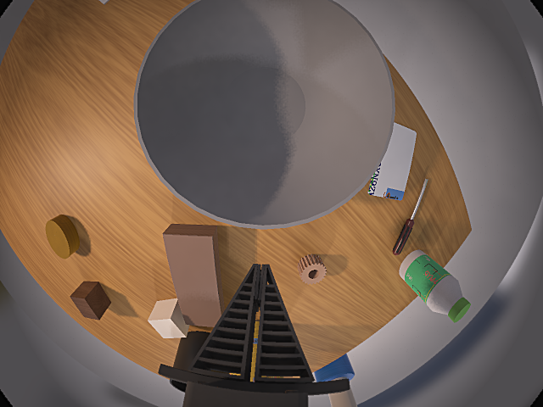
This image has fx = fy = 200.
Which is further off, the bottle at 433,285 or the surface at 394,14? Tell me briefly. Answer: The surface at 394,14 lies farther out.
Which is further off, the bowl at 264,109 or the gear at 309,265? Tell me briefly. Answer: The gear lies farther out.
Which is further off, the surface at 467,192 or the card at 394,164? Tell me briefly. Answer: The surface at 467,192 lies farther out.
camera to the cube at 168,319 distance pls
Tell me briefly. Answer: I'd say 19.5 cm.
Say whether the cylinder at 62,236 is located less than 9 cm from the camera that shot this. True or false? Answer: False.
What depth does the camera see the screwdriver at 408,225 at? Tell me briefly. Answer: About 21.6 cm from the camera.
